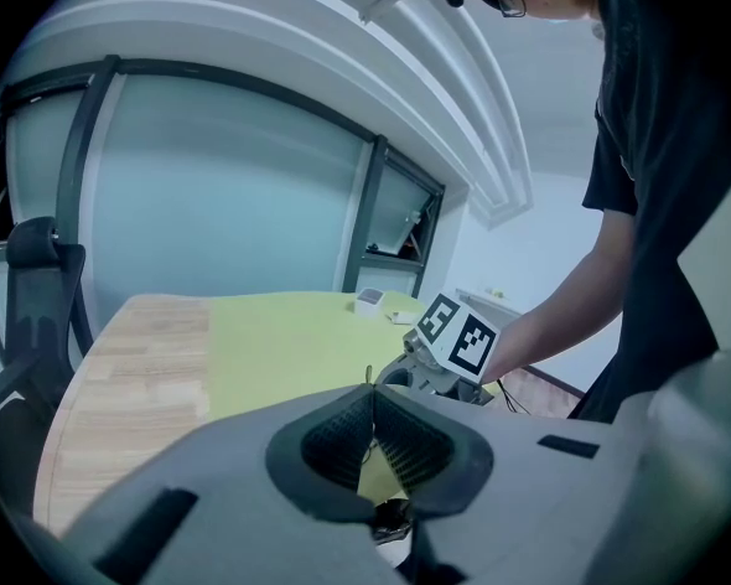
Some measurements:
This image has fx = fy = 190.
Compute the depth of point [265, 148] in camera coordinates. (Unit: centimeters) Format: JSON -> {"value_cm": 77.8}
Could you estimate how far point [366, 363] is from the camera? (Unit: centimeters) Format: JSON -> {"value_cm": 44.7}
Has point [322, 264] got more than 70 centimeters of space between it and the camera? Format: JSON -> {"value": true}
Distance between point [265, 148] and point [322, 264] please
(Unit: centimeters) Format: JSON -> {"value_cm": 77.6}
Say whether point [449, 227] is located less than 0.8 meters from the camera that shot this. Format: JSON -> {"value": false}
